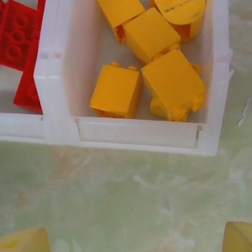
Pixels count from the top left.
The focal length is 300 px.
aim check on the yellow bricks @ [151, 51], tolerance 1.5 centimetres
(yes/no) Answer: no
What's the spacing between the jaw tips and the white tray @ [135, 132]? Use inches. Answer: 5.4 inches
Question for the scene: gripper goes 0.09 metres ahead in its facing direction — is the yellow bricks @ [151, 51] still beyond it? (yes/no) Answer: yes
